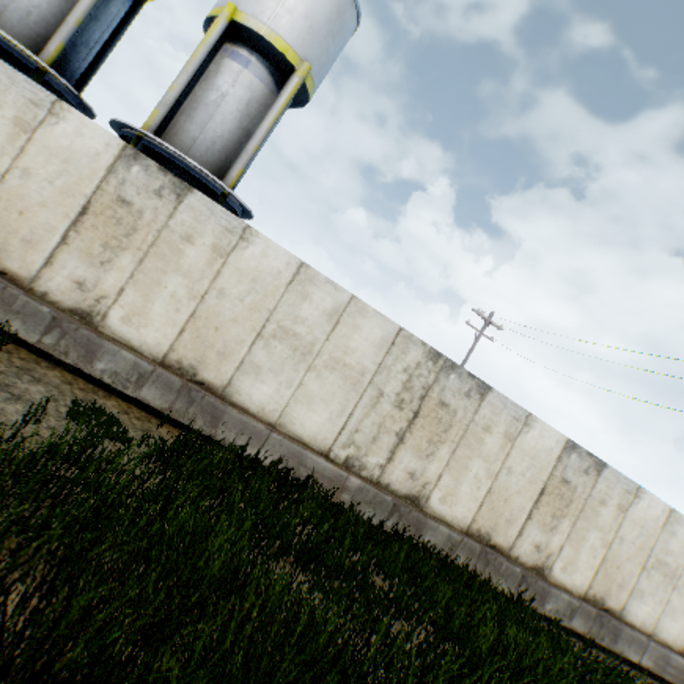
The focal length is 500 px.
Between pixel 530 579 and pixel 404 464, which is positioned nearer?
pixel 404 464

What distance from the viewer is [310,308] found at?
954 centimetres

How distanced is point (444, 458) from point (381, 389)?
2.11 meters

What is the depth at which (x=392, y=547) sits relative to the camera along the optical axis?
27.7 ft

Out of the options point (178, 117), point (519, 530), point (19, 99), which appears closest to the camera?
point (19, 99)

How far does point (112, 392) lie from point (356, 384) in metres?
4.49

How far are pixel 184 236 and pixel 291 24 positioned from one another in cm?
933

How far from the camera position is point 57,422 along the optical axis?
6.45 metres

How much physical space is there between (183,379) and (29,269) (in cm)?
311

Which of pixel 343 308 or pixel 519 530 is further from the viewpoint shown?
pixel 519 530

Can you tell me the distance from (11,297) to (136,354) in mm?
2139

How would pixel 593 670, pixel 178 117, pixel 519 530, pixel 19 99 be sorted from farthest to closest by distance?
pixel 178 117
pixel 519 530
pixel 593 670
pixel 19 99

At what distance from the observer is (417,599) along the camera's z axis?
7297 mm

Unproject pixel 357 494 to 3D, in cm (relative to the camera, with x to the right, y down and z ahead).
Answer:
(29, 296, 1039)

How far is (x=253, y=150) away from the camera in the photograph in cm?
1443

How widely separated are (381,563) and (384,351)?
3735 mm

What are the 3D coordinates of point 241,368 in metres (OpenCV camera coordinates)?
(-1.86, 0.46, 9.29)

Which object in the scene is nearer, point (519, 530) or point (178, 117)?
point (519, 530)

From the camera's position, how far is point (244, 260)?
354 inches

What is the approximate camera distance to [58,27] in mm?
12719

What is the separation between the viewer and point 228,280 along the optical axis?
8969 mm

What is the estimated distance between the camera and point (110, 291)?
330 inches

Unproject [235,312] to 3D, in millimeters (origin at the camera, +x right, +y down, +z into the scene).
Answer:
(-1961, -571, 9101)
